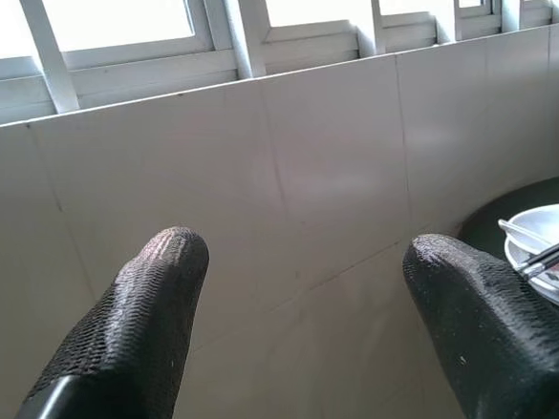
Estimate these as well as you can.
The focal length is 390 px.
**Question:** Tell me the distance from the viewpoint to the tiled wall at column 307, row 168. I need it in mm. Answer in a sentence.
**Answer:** The depth of the tiled wall at column 307, row 168 is 418 millimetres.

